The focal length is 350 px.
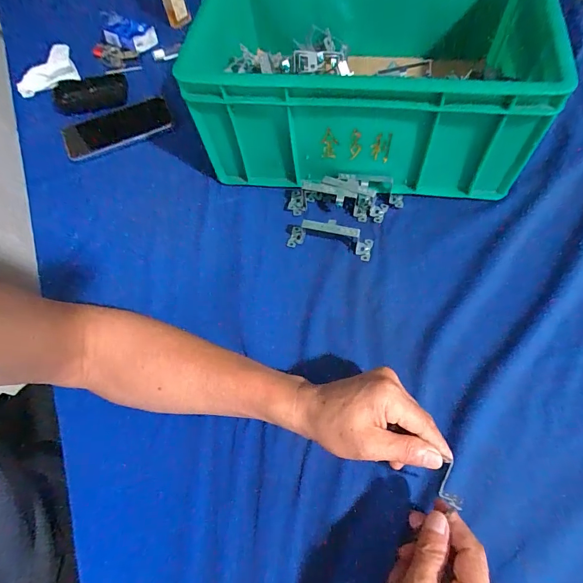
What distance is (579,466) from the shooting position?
0.29m

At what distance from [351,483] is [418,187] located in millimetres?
368

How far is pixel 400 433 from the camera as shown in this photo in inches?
10.63

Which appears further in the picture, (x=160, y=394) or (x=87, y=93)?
(x=87, y=93)

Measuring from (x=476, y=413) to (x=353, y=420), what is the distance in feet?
0.50

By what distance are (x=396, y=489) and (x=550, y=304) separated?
0.27m

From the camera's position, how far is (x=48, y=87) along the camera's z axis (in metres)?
0.63

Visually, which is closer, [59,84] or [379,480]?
[379,480]

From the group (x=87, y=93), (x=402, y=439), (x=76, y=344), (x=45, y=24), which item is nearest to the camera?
(x=402, y=439)

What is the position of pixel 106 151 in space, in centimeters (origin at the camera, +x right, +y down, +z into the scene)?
(-26.6, -19.7, 55.9)

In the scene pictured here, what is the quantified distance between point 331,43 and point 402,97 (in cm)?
28.5

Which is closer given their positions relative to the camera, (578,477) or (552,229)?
(578,477)

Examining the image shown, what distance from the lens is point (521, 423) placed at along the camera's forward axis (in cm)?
31.4

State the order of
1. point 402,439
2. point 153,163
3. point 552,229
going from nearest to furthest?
point 402,439 → point 552,229 → point 153,163

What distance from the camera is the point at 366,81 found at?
359mm

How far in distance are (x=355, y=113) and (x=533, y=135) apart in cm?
19.5

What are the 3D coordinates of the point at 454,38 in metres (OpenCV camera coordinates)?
(0.262, -0.393, 0.584)

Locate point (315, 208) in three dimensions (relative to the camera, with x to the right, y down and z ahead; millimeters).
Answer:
(35, -105, 476)

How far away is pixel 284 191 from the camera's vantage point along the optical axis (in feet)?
1.62

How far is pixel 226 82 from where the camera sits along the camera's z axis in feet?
1.25

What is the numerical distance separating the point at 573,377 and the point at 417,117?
318mm

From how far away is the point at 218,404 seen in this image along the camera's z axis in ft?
1.05

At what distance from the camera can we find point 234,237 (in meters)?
0.50
